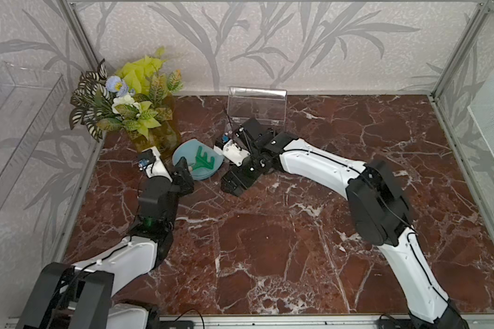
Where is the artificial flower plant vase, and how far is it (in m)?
(136, 98), 0.908 m
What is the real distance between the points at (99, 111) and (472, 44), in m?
1.110
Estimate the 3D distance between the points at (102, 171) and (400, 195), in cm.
83.3
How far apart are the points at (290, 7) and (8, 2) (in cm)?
70.8
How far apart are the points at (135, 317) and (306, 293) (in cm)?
39.3
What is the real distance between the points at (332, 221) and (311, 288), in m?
0.185
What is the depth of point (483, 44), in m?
1.038
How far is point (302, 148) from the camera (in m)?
0.705
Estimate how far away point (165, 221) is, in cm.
70.7
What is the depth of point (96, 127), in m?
0.852
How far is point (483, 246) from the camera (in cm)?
88.6
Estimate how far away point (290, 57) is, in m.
1.167
